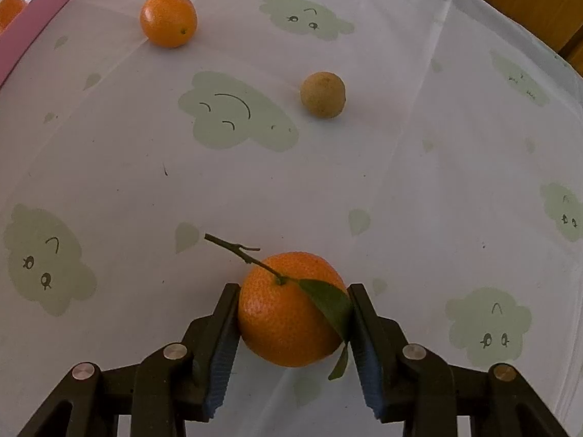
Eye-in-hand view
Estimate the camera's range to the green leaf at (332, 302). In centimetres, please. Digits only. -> 9.4
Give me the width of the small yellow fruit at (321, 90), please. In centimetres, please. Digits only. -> 2.2
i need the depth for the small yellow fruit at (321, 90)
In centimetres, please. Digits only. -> 14.5
